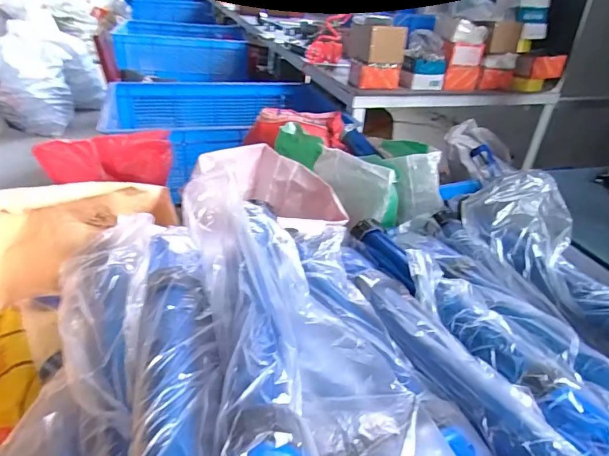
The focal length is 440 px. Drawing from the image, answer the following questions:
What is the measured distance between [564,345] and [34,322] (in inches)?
25.72

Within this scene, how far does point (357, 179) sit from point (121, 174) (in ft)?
2.056

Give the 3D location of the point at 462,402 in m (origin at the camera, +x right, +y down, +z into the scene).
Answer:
(0.164, 0.181, 0.453)

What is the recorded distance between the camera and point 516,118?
1.810 metres

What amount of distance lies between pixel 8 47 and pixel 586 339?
2.636 metres

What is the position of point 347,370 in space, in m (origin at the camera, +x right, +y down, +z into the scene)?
(0.044, 0.146, 0.447)

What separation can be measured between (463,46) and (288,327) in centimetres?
138.7

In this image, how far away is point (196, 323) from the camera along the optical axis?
469 mm

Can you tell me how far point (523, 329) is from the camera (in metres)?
0.566

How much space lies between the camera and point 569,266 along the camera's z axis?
66.7 centimetres

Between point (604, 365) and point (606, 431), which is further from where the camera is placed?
point (604, 365)

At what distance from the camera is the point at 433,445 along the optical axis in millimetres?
380

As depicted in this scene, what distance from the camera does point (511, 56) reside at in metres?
1.550

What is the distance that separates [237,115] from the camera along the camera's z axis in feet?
5.564

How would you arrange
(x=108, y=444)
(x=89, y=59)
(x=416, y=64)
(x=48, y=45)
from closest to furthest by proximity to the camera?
(x=108, y=444) → (x=416, y=64) → (x=48, y=45) → (x=89, y=59)

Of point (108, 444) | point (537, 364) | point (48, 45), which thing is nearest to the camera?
point (108, 444)

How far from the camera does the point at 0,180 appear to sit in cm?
213.7

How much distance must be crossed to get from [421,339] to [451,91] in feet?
4.291

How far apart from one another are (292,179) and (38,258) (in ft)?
1.620

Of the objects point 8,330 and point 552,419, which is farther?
point 8,330

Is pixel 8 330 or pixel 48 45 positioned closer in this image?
pixel 8 330

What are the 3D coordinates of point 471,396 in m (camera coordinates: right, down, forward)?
(0.174, 0.175, 0.453)

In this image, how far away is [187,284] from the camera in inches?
19.83
